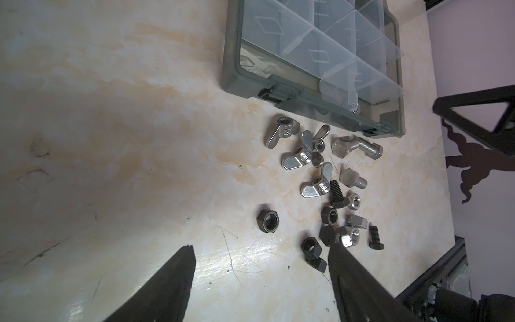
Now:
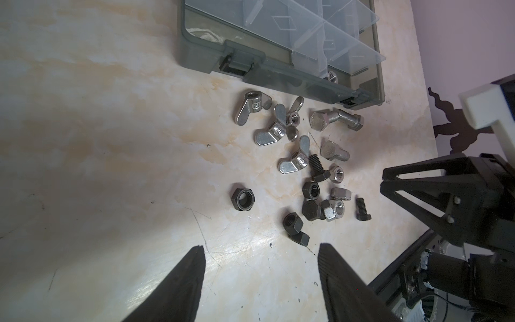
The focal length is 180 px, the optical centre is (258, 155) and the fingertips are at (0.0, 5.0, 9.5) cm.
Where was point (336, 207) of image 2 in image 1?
[352, 234]
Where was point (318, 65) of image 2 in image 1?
[347, 98]
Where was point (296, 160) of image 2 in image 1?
[318, 186]
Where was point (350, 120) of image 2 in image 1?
[370, 148]
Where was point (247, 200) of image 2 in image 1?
[271, 222]
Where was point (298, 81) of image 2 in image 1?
[327, 111]
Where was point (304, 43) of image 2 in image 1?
[334, 74]
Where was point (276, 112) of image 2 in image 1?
[303, 138]
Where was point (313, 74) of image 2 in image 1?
[343, 106]
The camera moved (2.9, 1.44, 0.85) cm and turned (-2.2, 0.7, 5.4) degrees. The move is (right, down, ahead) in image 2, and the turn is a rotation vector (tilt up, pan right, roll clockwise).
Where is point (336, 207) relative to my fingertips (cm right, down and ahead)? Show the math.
Same point in image 1: (352, 234)
Lens distortion: small
With the camera's turn undone = (352, 234) rotated by (2.2, -0.7, -5.4) degrees = (354, 217)
Parallax in x = 354 - 336 = 18 px
Pixels from centre = 354 - 258 = 96 px
Depth = (focal length × move right - pixels from centre × move ahead) / parallax = (180 × 2.9 - 96 × 0.85) / 18 = (522 - 81.6) / 18 = 440.4 / 18 = 24.5 cm
Right of the camera ≈ 10.6 cm
Down from the camera ≈ 6.6 cm
From the fingertips = (right, down, depth) - fingertips = (10.6, 6.6, 24.5) - (0.0, 5.0, 9.5) = (10.6, 1.6, 15.0) cm
Between the fingers? no
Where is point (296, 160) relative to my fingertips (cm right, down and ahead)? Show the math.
Same point in image 1: (318, 186)
Lens distortion: small
With the camera's turn undone = (318, 186) rotated by (2.2, -0.7, -5.4) degrees = (318, 173)
Parallax in x = 318 - 296 = 22 px
Pixels from centre = 318 - 258 = 60 px
Depth = (focal length × move right - pixels from centre × move ahead) / parallax = (180 × 2.9 - 60 × 0.85) / 22 = (522 - 51) / 22 = 471 / 22 = 21.4 cm
Right of the camera = (x - centre x) × depth / focal length = (296 - 258) × 21.4 / 180 = 4.5 cm
Down from the camera = (y - centre y) × depth / focal length = (160 - 155) × 21.4 / 180 = 0.6 cm
From the fingertips = (right, down, depth) - fingertips = (4.5, 0.6, 21.4) - (0.0, 5.0, 9.5) = (4.5, -4.4, 11.9) cm
Between the fingers? no
